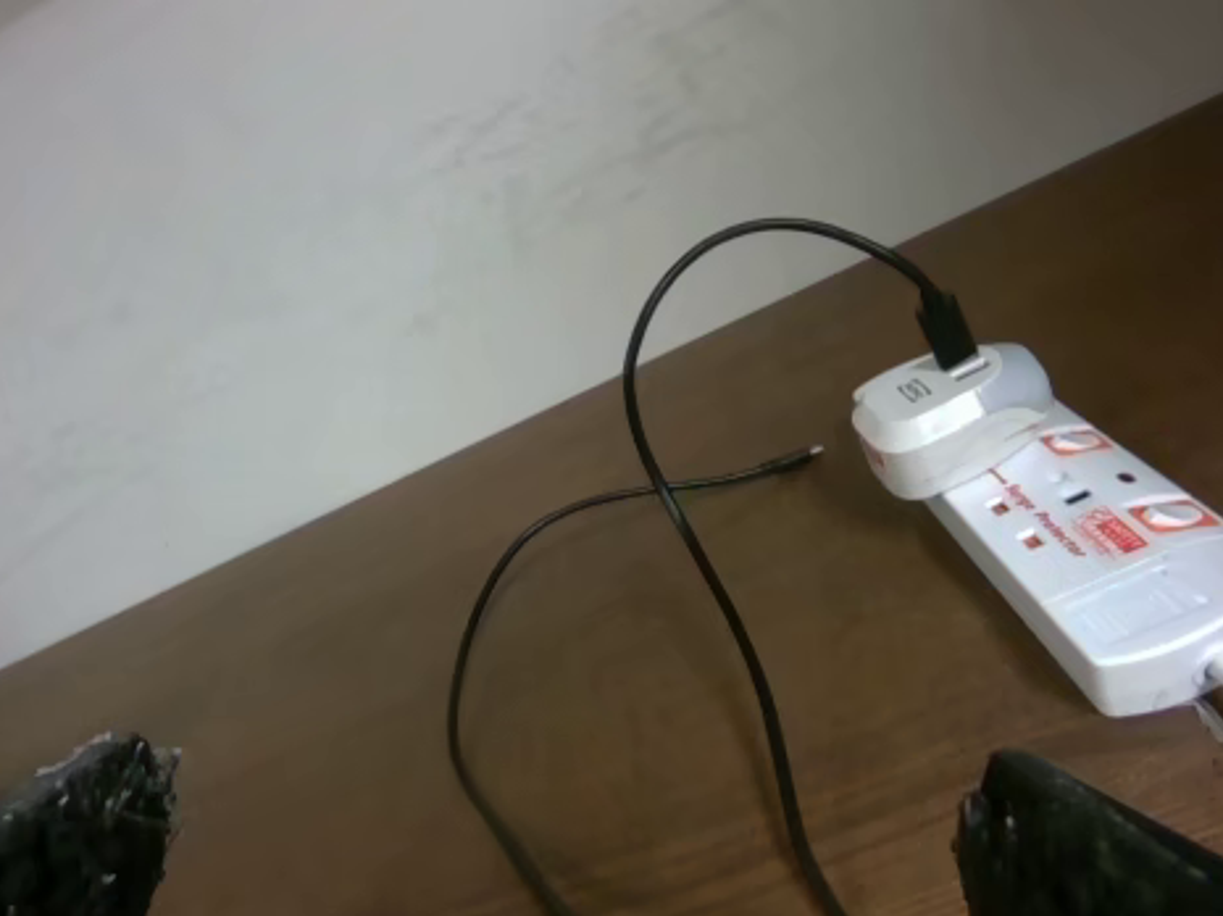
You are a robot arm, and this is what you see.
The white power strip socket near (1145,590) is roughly 69 millimetres across.
